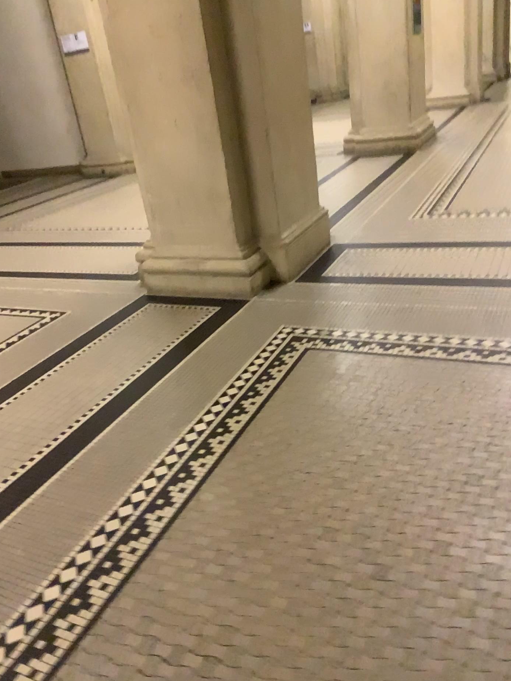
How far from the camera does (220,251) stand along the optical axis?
10.5 feet

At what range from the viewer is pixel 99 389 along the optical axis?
2463 millimetres

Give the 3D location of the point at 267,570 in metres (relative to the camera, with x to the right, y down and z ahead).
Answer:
(0.03, 0.57, 1.46)

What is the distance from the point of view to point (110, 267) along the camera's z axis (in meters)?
4.16

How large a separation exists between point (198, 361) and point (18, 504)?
982mm

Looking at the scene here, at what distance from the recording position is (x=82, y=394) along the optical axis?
244 cm

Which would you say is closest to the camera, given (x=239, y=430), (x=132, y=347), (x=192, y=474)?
(x=192, y=474)

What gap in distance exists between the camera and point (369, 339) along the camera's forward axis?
2.50 m

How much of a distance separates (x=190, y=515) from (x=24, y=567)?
459 mm

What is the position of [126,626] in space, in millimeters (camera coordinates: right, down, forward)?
(-300, 664, 1375)

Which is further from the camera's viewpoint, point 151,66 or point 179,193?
point 179,193

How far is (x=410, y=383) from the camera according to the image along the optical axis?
215cm

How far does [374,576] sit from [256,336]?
4.85ft

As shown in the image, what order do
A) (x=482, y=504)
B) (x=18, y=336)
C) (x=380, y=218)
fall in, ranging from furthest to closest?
1. (x=380, y=218)
2. (x=18, y=336)
3. (x=482, y=504)

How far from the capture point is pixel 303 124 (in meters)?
3.49

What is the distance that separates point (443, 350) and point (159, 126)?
1.85 m

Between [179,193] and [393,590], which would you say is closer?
[393,590]

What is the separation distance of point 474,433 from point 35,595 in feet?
4.36

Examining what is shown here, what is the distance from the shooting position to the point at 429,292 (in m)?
2.87

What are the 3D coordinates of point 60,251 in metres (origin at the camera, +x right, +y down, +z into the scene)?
(-1.59, -0.73, 4.79)

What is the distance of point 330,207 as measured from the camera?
476cm

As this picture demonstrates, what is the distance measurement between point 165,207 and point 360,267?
116cm

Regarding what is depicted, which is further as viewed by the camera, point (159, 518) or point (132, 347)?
point (132, 347)
